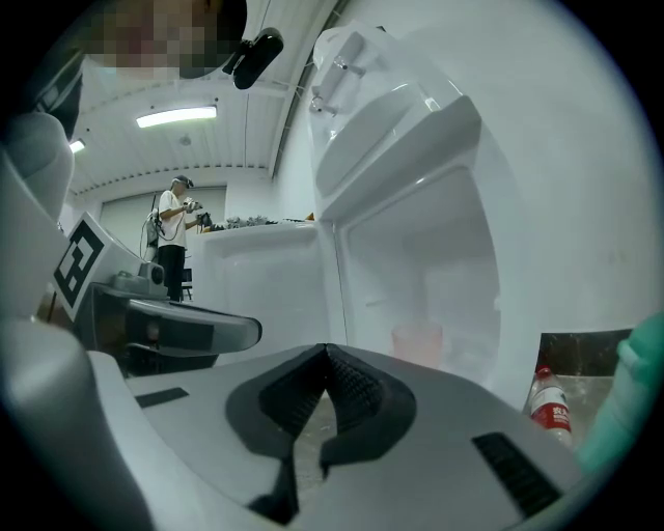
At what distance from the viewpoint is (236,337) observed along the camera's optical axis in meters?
0.104

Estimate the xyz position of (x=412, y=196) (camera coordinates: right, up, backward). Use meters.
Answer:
(0.111, 0.098, -0.189)

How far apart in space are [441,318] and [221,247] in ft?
1.621

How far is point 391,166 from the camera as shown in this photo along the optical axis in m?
0.164

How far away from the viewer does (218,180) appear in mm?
2466

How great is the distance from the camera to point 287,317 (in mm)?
314

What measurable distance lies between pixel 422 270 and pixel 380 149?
269mm

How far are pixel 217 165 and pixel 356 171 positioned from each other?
3741 mm

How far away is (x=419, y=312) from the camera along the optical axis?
331 millimetres

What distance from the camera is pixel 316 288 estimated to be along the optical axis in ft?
1.061

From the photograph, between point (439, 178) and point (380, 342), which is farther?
point (380, 342)

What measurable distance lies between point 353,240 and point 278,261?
161 mm

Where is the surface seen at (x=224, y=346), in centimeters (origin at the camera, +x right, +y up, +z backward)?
(-8.0, -5.9, -9.7)

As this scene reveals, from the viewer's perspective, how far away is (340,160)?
198 mm

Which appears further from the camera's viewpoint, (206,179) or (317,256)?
(206,179)

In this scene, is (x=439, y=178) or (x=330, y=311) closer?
(x=439, y=178)

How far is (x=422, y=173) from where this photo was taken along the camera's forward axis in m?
0.153

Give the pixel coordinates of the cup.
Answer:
[417,341]
